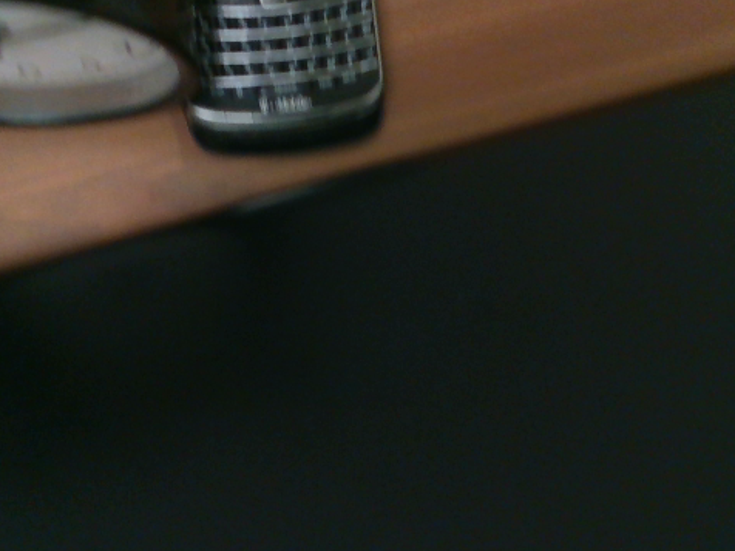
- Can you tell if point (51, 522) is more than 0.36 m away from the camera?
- No.
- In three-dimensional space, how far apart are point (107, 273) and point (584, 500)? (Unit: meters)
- Approx. 0.166 m.
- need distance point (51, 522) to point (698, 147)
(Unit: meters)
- Approx. 0.229 m.
